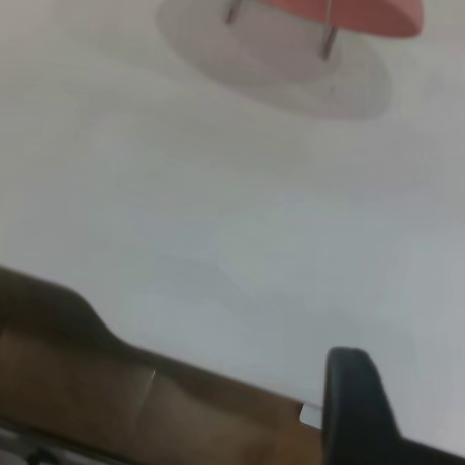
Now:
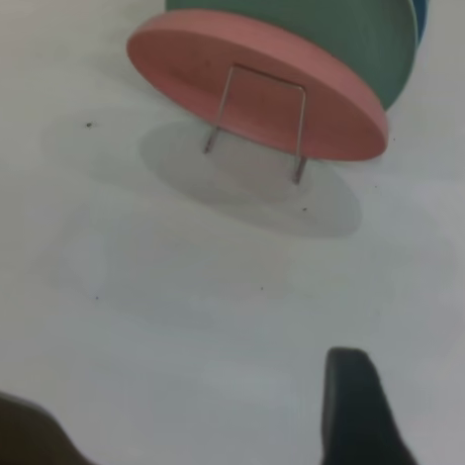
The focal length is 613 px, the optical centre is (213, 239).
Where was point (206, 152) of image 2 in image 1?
[229, 22]
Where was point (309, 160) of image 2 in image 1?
[340, 32]
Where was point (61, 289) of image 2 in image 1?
[83, 179]
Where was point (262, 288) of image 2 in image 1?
[282, 177]
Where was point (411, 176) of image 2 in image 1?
[451, 47]
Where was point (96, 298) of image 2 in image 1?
[118, 188]
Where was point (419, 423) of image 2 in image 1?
[428, 310]
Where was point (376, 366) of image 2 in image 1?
[392, 256]
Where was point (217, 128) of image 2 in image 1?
out of view
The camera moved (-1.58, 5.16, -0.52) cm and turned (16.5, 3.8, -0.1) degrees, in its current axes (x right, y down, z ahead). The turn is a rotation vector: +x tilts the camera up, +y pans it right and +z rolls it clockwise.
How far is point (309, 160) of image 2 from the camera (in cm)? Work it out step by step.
In image 1: (340, 32)
Lens distortion: small
With the camera's turn undone = (340, 32) rotated by (-16.5, -3.8, 0.1) degrees = (293, 217)
Disparity in y = 217 - 160 = 57 px
Pixels from centre = 217 - 239 = -22 px
Depth = (focal length × move down - pixels from centre × move ahead) / disparity = (613 × 5.16 - (-22) × (-0.52)) / 57 = (3163.08 - 11.44) / 57 = 3151.64 / 57 = 55.3 cm
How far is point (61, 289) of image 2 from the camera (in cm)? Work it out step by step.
In image 1: (83, 179)
Lens distortion: small
With the camera's turn undone = (83, 179) rotated by (-16.5, -3.8, 0.1) degrees = (37, 357)
Disparity in y = 357 - 289 = 68 px
Pixels from centre = 357 - 239 = 118 px
Depth = (focal length × move down - pixels from centre × move ahead) / disparity = (613 × 5.16 - 118 × (-0.52)) / 68 = (3163.08 - (-61.36)) / 68 = 3224.44 / 68 = 47.4 cm
